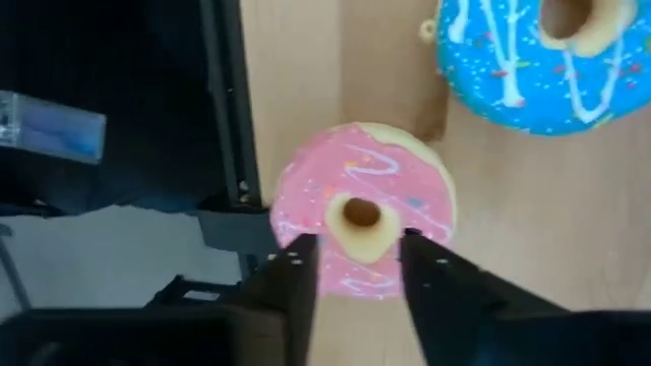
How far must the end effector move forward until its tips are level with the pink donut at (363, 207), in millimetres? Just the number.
44
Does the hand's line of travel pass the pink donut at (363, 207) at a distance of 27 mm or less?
yes
